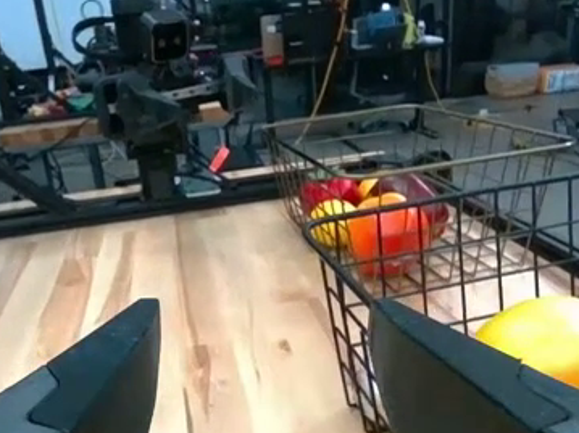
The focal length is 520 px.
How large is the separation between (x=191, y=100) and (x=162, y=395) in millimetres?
338

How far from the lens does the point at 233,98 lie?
1.898 ft

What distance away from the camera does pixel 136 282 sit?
0.544 meters

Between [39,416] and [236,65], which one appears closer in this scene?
[39,416]

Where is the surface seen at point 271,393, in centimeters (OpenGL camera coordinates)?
(-1.3, -12.4, -36.6)

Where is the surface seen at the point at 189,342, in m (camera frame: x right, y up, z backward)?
(-0.084, -0.105, -0.432)

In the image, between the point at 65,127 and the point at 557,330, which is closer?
the point at 557,330

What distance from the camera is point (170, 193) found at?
29.25 inches

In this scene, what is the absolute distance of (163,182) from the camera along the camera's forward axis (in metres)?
0.734

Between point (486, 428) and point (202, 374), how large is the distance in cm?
34.5

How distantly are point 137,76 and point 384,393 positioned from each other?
0.490m

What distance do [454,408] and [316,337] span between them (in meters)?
0.362

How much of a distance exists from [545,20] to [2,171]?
17.753 feet

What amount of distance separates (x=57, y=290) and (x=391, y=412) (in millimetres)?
511

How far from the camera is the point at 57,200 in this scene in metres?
0.723

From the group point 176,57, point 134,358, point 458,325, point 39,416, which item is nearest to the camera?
point 39,416

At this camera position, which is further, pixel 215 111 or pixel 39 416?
pixel 215 111

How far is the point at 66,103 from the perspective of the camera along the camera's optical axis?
189.2 cm

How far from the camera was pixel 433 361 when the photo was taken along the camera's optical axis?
8.3cm

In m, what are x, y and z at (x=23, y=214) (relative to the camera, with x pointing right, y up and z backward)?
(-0.388, 0.003, -0.730)

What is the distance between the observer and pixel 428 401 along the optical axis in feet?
0.278

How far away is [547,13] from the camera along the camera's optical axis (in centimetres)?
505.4

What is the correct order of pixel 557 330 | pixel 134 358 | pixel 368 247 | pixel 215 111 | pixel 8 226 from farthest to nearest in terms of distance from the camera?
pixel 8 226 → pixel 215 111 → pixel 368 247 → pixel 557 330 → pixel 134 358
